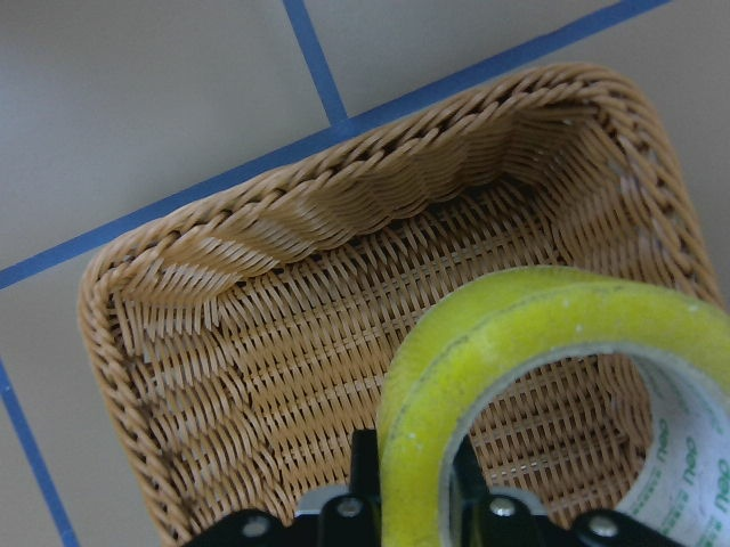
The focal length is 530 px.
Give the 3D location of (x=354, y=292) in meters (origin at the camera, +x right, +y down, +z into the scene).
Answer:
(-0.008, 0.010, 0.275)

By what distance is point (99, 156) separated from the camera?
0.29 meters

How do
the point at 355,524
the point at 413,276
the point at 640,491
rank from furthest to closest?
the point at 413,276 → the point at 640,491 → the point at 355,524

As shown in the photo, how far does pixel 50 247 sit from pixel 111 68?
4.12 inches

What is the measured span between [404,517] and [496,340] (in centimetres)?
4.8

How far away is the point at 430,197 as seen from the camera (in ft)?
0.86

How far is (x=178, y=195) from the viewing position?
0.29m

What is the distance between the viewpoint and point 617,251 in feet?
0.75

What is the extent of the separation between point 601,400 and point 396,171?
155 mm

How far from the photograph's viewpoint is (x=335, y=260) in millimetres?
274

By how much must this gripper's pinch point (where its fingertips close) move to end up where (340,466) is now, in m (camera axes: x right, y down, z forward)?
(-0.028, 0.045, 0.121)

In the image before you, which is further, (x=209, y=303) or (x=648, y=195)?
(x=209, y=303)

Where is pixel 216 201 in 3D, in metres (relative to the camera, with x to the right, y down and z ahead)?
(-0.063, -0.029, 0.217)

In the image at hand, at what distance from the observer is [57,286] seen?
0.982ft

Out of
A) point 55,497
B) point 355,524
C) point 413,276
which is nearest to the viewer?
point 355,524

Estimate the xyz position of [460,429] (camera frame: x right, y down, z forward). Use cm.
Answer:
(2.2, 3.8, 12.8)

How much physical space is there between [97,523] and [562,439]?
0.27m

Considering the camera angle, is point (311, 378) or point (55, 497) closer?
point (311, 378)

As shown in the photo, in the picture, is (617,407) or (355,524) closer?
(355,524)

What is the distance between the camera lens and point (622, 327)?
0.422 feet

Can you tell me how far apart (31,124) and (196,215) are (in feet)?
0.48

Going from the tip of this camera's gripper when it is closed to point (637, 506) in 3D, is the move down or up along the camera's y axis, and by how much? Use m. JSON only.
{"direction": "down", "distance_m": 0.028}

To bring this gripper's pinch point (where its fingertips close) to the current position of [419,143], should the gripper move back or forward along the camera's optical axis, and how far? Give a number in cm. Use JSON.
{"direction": "forward", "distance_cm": 4.7}

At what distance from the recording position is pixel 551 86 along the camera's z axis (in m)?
0.20

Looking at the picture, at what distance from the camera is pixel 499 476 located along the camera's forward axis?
0.27m

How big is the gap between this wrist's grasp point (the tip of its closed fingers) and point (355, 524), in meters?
0.06

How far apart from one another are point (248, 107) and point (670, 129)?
0.21 metres
